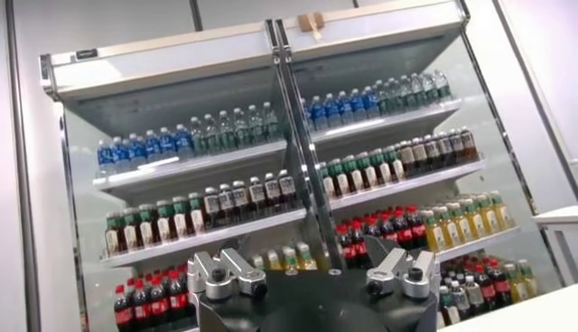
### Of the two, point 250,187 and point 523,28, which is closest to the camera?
point 250,187

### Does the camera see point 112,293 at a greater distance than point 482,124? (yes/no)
no

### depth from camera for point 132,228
1.27 m

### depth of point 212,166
1.41 m

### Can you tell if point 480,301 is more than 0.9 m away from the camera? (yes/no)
yes

